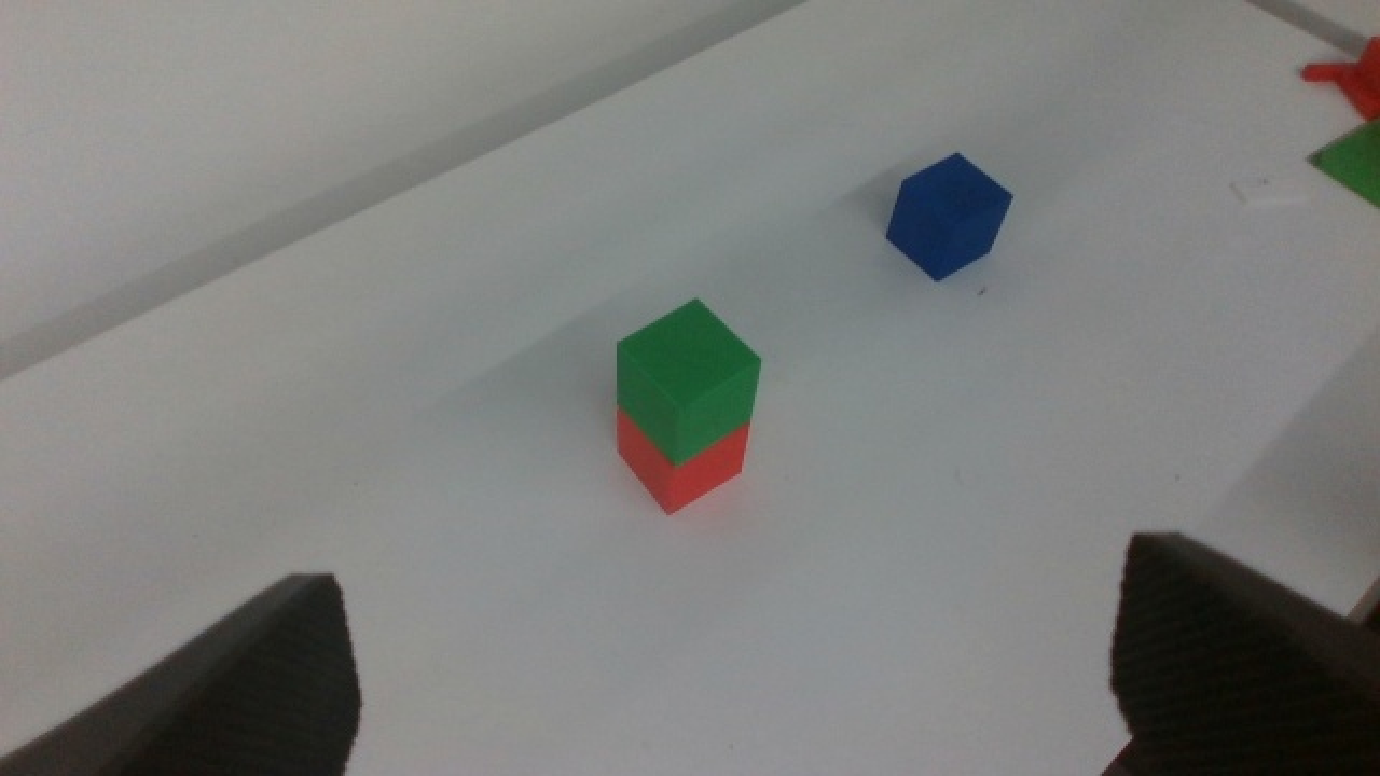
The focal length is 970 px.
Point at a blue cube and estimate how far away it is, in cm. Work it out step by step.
Position in the image: (951, 201)
Edge pixels: (913, 259), (981, 171)
Apparent size = √((981 - 913)² + (259 - 171)²) = 111 px
Real size ≈ 6.9 cm
Distance = focal length × real size / apparent size = 970 × 6.9 / 111 = 60.3 cm
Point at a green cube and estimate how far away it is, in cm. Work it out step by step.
Position in the image: (686, 365)
Edge pixels: (651, 323), (724, 435)
Apparent size = √((724 - 651)² + (435 - 323)²) = 134 px
Real size ≈ 6.7 cm
Distance = focal length × real size / apparent size = 970 × 6.7 / 134 = 48.5 cm
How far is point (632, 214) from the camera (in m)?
0.642
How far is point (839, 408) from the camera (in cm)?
55.7
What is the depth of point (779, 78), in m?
0.723
